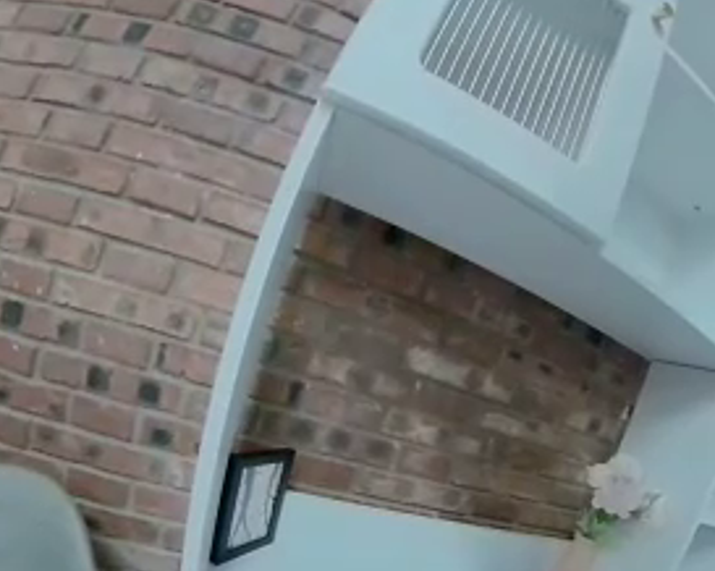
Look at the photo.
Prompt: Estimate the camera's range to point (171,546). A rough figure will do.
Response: Somewhere near 23 in.

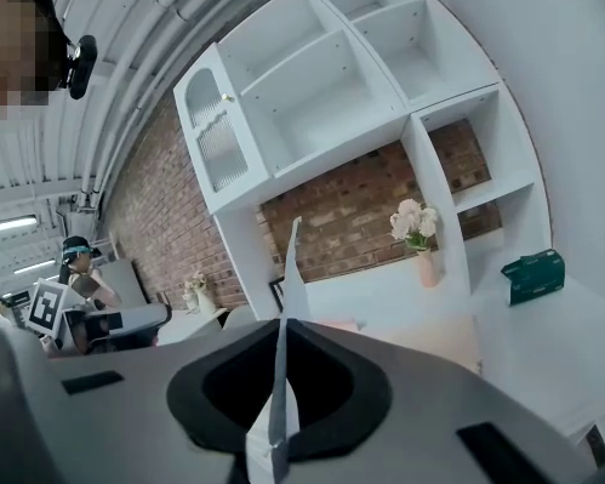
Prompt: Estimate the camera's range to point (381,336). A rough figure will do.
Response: Somewhere near 18 in.

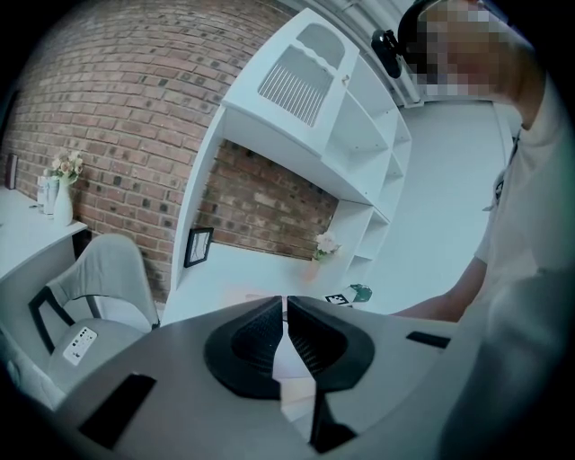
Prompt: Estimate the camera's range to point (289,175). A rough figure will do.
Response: Somewhere near 27 in.

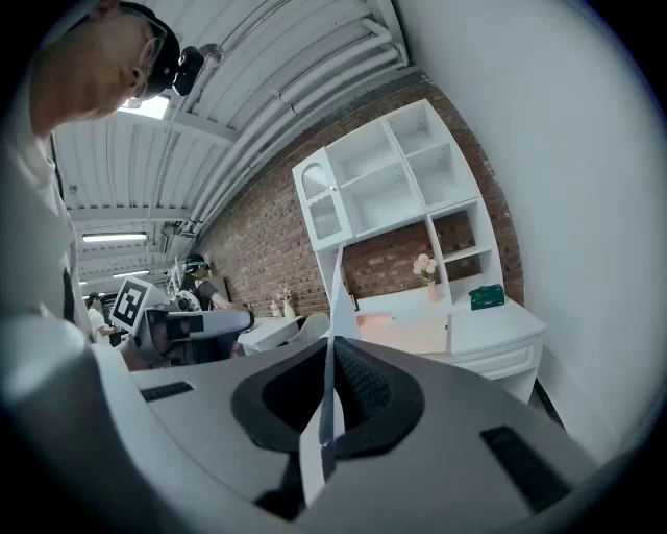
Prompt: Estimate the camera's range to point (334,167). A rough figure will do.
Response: Somewhere near 37 in.

